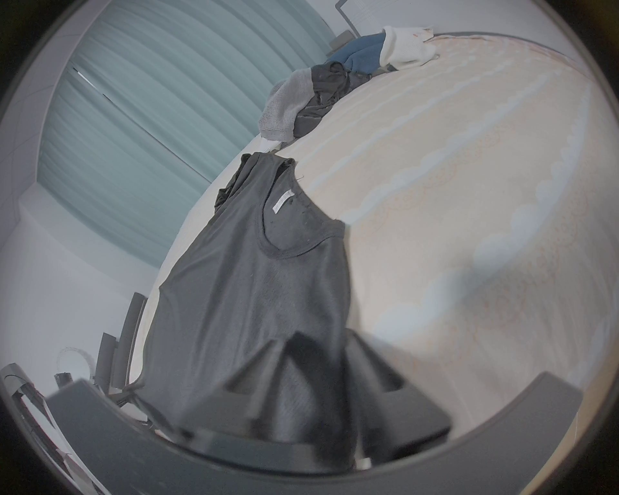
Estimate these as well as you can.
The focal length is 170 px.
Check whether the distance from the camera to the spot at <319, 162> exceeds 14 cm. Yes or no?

Yes

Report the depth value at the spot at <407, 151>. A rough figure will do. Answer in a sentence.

The range from the camera to the spot at <407, 151> is 11 cm.

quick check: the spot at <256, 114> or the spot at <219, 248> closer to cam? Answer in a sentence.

Between the spot at <256, 114> and the spot at <219, 248>, the one that comes first in depth is the spot at <219, 248>.

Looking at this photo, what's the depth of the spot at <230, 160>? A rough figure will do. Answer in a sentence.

The range from the camera to the spot at <230, 160> is 132 cm.

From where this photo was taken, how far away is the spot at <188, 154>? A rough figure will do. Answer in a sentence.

From the viewpoint of this photo, the spot at <188, 154> is 118 cm away.

